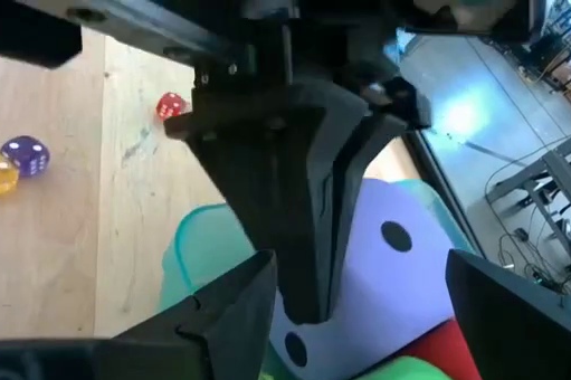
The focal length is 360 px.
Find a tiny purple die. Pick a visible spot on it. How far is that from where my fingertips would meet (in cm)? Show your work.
Where the fingertips would meet: at (360, 263), depth ≈ 10.9 cm
Tiny purple die: at (25, 150), depth ≈ 16.7 cm
Ahead = object depth - fingertip depth = 16.7 - 10.9 = 5.8 cm
Right of the fingertips ≈ -15.2 cm
Down from the fingertips ≈ -4.3 cm
Distance = √(ahead² + right² + down²) = √(5.8² + (-15.2)² + (-4.3)²) = 16.8 cm
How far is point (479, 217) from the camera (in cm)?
221.4
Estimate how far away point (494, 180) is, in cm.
267.4
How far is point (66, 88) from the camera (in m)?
0.212
